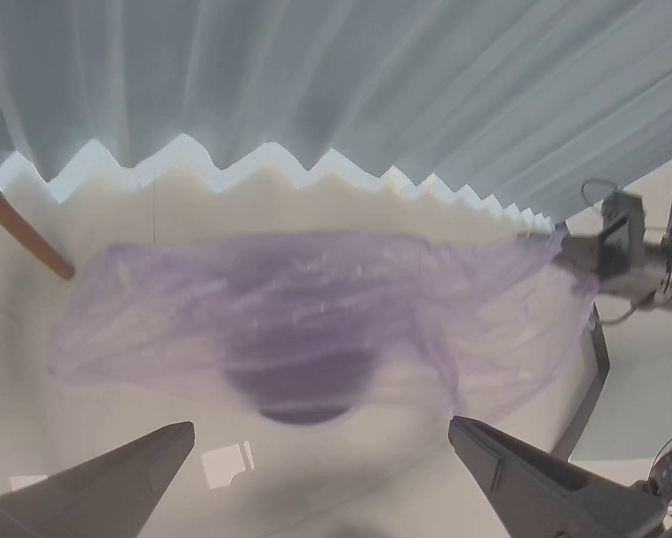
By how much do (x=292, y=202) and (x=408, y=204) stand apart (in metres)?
0.406

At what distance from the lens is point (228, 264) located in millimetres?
517

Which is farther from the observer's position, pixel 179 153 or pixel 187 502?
pixel 179 153

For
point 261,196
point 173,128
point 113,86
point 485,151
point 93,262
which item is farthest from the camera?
point 485,151

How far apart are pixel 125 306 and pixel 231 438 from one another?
0.300 m

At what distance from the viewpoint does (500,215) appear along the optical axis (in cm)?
122.9

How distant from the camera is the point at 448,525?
51.1 cm

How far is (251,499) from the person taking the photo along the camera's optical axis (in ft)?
1.222

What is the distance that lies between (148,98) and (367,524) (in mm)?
916

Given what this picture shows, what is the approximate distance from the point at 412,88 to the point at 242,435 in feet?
2.580

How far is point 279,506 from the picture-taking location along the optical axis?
0.388 metres

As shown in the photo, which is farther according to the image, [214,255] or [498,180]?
[498,180]

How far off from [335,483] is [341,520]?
0.083 m

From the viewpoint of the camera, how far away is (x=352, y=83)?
0.479 m

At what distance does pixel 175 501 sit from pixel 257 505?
143mm

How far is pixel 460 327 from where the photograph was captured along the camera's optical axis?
768 millimetres

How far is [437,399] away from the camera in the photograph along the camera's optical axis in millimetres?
647

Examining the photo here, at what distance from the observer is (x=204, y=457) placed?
0.370 meters

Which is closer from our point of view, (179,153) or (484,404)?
(179,153)

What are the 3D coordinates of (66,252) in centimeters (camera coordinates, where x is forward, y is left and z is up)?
(37.1, 49.1, 4.0)

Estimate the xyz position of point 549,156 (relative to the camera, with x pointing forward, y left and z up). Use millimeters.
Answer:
(842, -785, 422)

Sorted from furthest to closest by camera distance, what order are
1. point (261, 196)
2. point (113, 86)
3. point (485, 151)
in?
point (485, 151) > point (261, 196) > point (113, 86)

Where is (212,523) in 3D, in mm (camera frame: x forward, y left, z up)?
(324, 202, -428)
